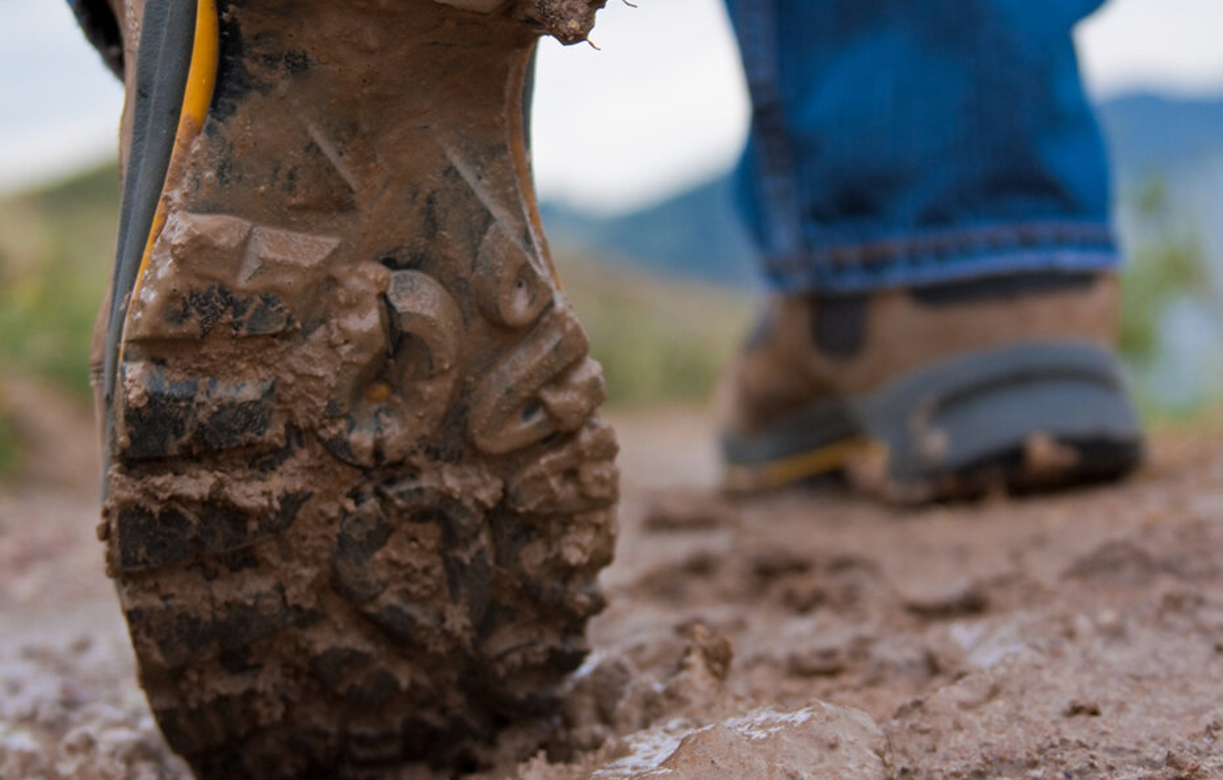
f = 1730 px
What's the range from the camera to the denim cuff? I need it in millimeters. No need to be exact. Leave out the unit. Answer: 697
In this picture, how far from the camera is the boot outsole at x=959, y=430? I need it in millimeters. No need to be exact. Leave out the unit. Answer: 701
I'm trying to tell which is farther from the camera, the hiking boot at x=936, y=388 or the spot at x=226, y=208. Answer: hiking boot at x=936, y=388
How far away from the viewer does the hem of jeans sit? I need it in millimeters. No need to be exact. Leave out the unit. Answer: 698
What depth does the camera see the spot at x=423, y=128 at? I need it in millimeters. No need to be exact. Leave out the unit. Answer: 455
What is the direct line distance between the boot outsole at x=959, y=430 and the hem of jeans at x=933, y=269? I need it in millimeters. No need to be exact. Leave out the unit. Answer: 66
